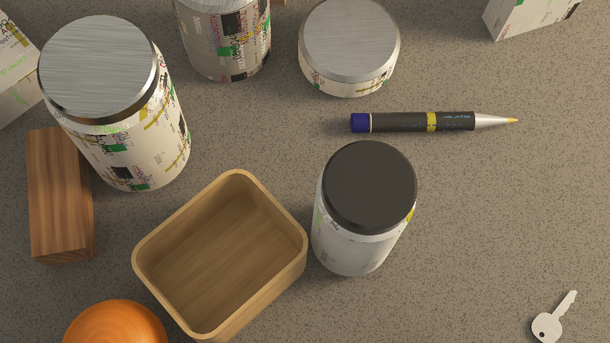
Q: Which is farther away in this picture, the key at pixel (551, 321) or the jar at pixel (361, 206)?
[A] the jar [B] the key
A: B
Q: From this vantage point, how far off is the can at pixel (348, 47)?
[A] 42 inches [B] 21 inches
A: B
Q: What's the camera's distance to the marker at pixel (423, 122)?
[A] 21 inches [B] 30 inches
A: A
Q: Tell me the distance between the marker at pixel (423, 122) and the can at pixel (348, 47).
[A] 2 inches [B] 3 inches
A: B
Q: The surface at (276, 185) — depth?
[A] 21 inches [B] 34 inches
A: A
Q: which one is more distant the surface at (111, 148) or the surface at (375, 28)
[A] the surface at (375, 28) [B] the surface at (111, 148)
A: A
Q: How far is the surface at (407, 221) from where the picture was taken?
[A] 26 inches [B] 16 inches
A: B
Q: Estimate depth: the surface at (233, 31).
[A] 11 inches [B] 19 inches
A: B
